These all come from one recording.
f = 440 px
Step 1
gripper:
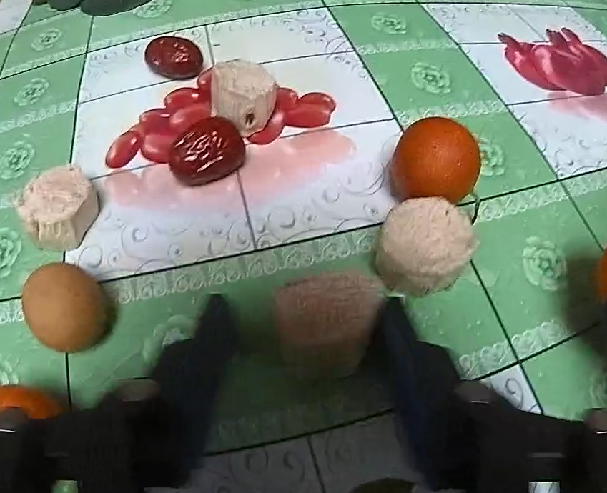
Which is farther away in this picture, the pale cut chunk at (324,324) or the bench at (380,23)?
the bench
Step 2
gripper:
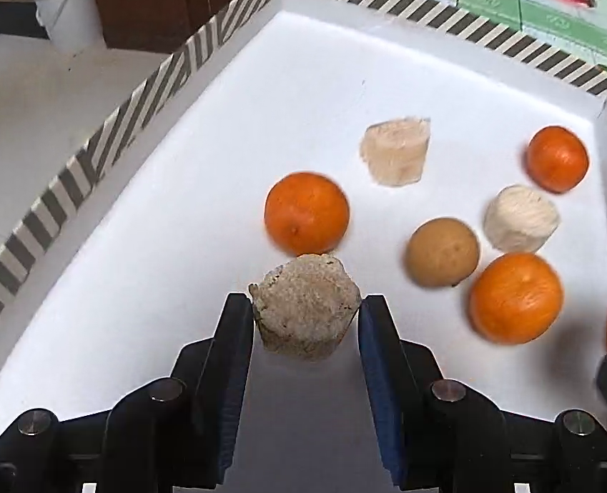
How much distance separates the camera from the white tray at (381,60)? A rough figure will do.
Around 238 millimetres.
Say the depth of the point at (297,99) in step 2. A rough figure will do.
Close to 213 millimetres.
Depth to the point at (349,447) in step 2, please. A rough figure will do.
Approximately 132 millimetres.
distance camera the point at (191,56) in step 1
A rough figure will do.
Roughly 176 millimetres.
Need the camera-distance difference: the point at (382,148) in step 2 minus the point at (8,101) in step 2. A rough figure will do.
Looks like -1164 millimetres.
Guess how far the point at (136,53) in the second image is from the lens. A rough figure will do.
That's 1469 millimetres.
